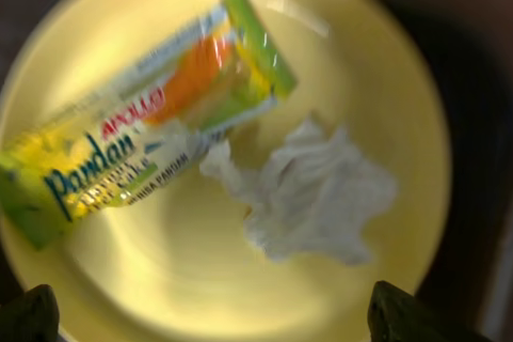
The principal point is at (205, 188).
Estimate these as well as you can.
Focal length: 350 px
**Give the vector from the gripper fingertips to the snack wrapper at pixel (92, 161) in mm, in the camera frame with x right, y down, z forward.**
(-47, -46, 50)

